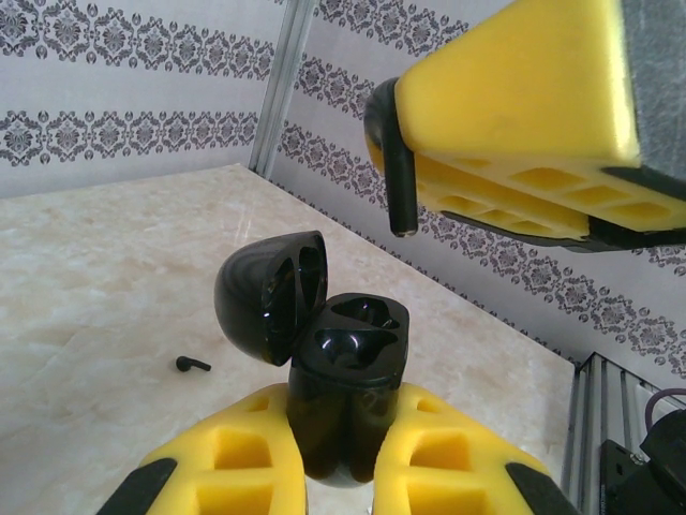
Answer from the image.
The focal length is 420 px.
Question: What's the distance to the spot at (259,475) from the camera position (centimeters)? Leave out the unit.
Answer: 5.9

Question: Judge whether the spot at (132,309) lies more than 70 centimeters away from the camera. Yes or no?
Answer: no

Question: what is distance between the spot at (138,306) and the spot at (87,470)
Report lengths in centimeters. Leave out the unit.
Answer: 18.4

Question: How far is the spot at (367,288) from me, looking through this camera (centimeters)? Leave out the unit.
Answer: 62.6

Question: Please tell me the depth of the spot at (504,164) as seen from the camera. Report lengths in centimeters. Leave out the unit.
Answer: 7.7

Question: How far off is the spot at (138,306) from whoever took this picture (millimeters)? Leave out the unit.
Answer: 448

